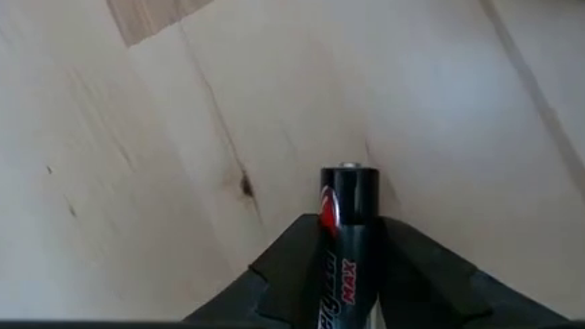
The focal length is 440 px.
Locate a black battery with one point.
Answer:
[349, 267]

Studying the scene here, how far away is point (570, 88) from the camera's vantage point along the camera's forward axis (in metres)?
0.087

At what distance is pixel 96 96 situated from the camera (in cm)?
9.3

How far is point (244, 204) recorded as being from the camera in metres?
0.090

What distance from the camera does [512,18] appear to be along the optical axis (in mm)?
88

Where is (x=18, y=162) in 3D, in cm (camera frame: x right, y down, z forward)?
(-5.8, 0.0, 9.3)

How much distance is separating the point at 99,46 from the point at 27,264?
48mm

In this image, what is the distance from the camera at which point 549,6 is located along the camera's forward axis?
3.44 inches

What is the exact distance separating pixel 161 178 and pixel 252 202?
0.78 inches

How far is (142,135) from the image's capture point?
0.092 metres

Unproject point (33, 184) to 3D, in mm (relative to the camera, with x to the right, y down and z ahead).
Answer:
(-55, 4, 93)

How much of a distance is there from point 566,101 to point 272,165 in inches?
2.43

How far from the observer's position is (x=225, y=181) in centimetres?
9.1

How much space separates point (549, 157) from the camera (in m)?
0.087
